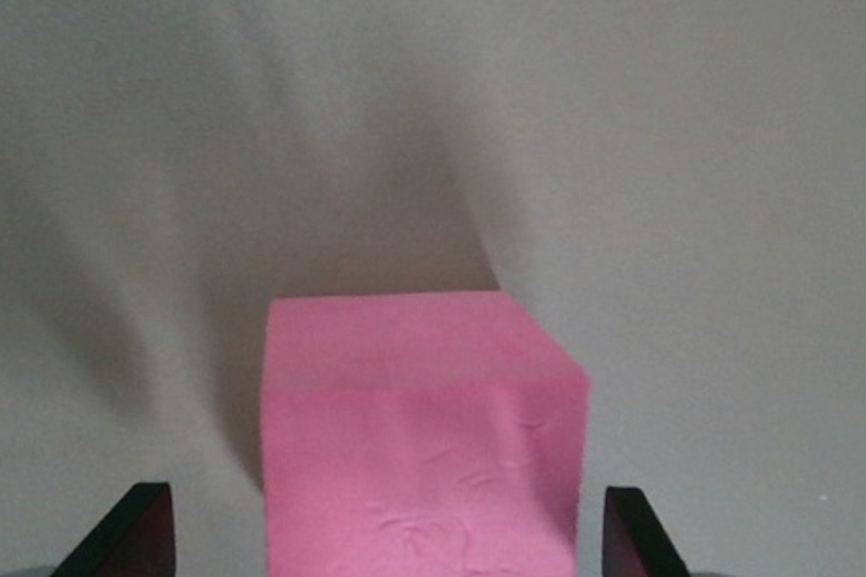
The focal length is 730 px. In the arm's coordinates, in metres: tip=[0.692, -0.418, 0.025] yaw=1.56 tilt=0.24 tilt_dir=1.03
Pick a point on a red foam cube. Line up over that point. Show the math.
Red foam cube: at (414, 532)
Where the gripper would land: (388, 527)
Offset right in the image ≈ 0.000 m
Offset up in the image ≈ 0.021 m
Image right, in the arm's axes = (cos(yaw), sin(yaw)) = (cos(1.56), sin(1.56)) = (0.011, 1.000)
Image up, in the arm's axes = (-sin(yaw), cos(yaw)) = (-1.000, 0.011)
Move = offset right × image right + offset up × image up = 0.000 × (0.011, 1.000) + 0.021 × (-1.000, 0.011) = (-0.021, 0.000) m
New position = tip + move = (0.692, -0.418) + (-0.021, 0.000) = (0.671, -0.418) m
Distance to move = √((-0.021)² + 0.000²) = 0.021 m
Lined up before the move (within 0.02 m)? 0.021 ≥ 0.02, so no
